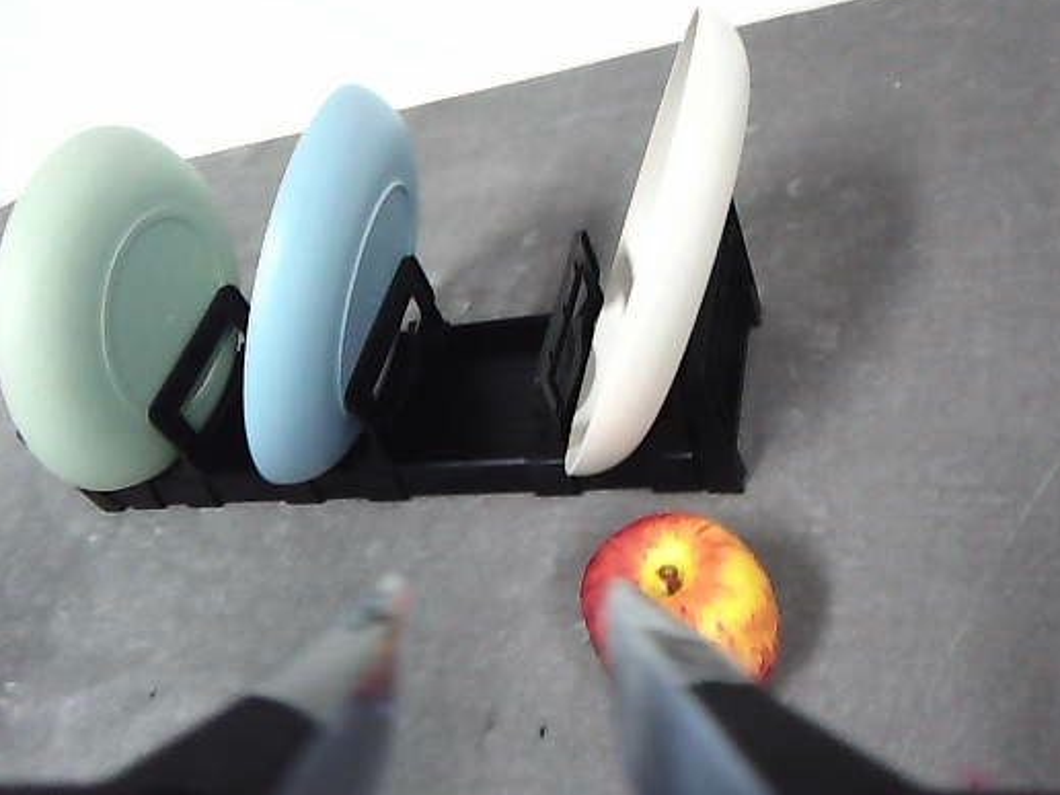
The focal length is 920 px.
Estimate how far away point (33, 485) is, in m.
0.63
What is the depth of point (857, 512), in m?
0.39
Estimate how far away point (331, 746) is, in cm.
9.4
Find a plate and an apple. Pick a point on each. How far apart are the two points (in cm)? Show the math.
Plate: at (118, 253), depth: about 46.2 cm
Apple: at (689, 561), depth: about 33.3 cm
Difference across the image: about 29.2 cm
Depth difference = 46.2 - 33.3 = 12.9 cm
Total distance = sqrt(difference across the image^2 + depth difference^2) = sqrt(29.2^2 + 12.9^2) = 31.9 cm
